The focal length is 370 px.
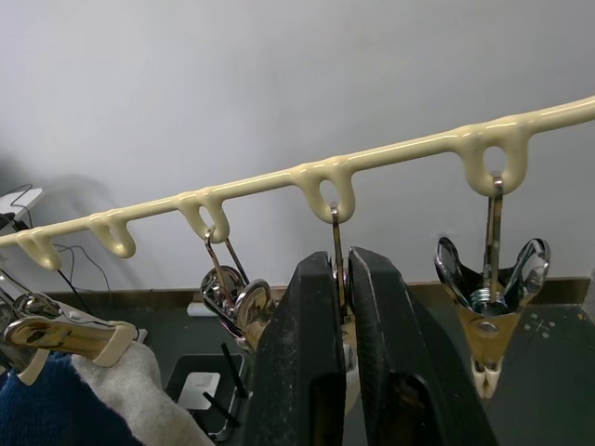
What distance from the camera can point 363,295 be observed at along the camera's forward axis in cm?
8.2

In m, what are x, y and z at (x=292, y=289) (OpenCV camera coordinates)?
(-0.001, 0.015, 0.081)

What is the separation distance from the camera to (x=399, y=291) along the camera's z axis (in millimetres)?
76

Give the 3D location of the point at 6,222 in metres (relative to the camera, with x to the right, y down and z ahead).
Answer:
(-0.740, -0.002, 0.897)

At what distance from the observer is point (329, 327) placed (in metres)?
0.068

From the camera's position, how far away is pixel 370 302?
0.076m

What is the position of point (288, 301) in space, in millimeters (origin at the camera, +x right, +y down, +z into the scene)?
(-2, 17, 77)

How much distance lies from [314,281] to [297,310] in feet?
0.034

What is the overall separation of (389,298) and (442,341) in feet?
0.042

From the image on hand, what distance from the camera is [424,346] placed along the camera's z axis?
0.213 ft

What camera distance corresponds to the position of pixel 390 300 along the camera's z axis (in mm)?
74

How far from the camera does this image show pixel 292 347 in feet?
0.213

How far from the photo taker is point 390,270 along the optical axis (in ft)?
0.276

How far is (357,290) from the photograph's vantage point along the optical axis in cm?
8.6
